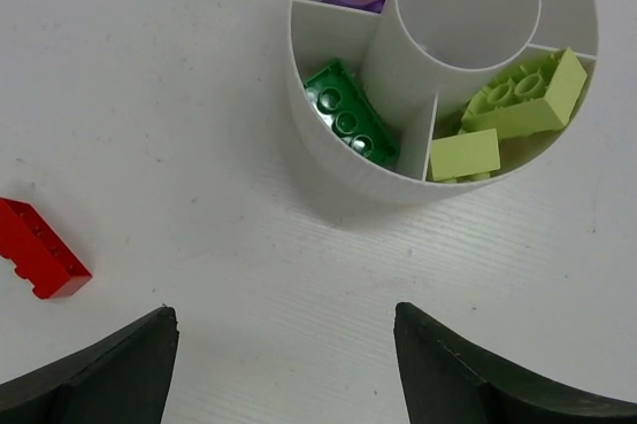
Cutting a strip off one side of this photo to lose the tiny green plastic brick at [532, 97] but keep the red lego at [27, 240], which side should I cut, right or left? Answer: right
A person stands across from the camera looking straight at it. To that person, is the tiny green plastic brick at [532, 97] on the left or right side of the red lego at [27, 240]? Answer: left
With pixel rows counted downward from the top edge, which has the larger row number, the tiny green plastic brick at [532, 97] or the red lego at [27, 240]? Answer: the red lego
